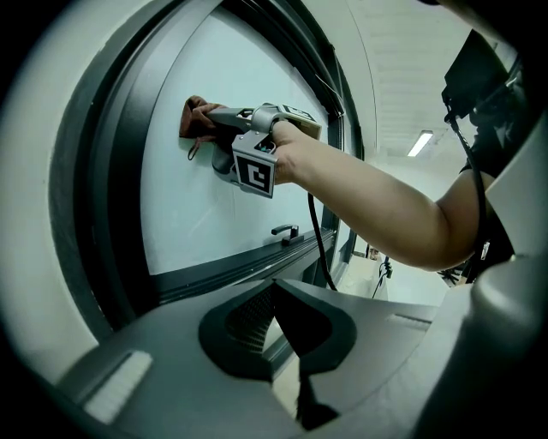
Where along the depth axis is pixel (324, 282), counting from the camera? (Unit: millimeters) It's about 834 millimeters away.
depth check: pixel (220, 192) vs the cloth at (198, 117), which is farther The more distant is pixel (220, 192).
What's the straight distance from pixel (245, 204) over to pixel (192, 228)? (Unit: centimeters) I'd say 13.5 centimeters.
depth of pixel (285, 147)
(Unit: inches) 5.6 inches or so.
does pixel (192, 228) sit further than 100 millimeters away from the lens Yes
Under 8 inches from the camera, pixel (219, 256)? No
